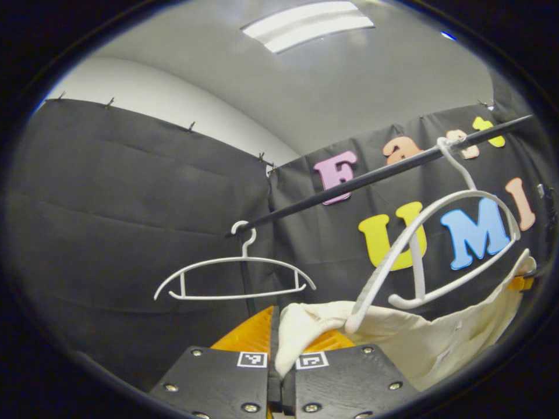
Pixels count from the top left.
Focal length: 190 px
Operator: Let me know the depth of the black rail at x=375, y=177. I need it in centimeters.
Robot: It's roughly 25.1 cm from the lens.
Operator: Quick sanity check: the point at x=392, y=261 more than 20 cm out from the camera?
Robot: No
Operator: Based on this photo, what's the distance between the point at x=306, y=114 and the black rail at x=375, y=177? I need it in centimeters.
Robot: My estimate is 234.7 cm.
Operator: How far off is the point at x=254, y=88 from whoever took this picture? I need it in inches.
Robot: Estimated at 66.3 in.
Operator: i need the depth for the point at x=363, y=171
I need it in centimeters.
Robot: Estimated at 97.9 cm.
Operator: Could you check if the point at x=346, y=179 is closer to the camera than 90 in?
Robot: Yes
